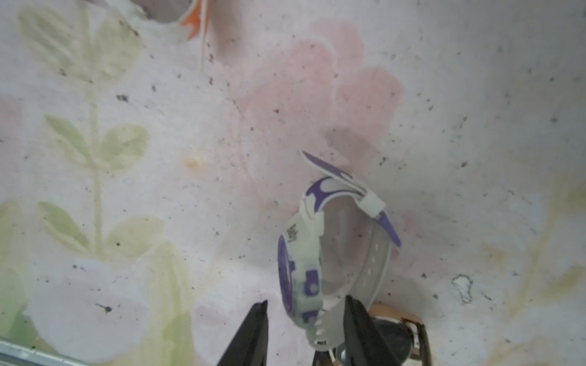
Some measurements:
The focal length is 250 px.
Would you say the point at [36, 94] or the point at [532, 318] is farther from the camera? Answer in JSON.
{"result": "point at [532, 318]"}

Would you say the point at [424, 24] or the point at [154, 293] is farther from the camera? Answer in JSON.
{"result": "point at [154, 293]"}

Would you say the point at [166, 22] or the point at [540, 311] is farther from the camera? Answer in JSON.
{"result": "point at [540, 311]"}

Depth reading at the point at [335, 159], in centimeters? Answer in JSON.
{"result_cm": 9.6}

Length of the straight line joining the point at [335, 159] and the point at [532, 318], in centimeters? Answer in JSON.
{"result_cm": 13.1}

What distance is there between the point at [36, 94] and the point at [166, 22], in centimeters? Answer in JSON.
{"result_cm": 5.6}

